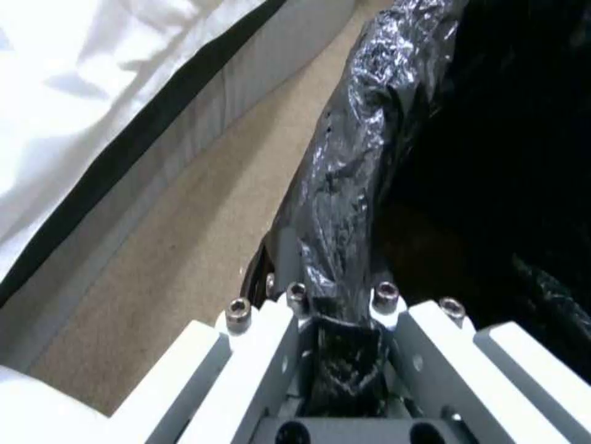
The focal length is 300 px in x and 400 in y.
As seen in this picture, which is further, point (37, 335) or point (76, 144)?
point (37, 335)

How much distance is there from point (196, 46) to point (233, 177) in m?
0.312

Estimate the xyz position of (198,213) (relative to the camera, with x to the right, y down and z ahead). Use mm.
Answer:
(-207, -12, 645)

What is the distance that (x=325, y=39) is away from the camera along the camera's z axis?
41.48 inches

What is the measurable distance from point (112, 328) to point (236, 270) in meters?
0.219

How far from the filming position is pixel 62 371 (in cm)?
45.8

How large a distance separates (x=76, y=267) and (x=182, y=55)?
1.095 ft

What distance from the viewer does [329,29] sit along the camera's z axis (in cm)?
105.8

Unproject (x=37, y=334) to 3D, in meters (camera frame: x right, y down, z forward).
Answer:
(-0.404, 0.134, 0.466)

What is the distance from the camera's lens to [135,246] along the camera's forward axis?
0.585 metres

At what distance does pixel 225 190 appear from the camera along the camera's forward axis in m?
0.687

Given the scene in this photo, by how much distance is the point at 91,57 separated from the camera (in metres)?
0.245

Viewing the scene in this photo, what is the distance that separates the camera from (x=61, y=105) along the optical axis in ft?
0.751

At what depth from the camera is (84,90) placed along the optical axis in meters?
0.241

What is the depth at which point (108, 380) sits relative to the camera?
0.461m

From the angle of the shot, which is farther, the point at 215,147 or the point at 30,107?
the point at 215,147

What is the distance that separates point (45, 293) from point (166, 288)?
0.178m

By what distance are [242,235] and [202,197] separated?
12.3 centimetres

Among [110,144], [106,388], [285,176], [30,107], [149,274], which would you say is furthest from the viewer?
[285,176]

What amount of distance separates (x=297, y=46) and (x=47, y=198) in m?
0.804

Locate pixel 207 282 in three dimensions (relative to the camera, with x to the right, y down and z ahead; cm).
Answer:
(-16.5, 8.7, 56.5)

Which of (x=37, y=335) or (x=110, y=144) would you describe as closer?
(x=110, y=144)

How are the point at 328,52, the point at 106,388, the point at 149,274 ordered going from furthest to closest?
the point at 328,52 → the point at 149,274 → the point at 106,388
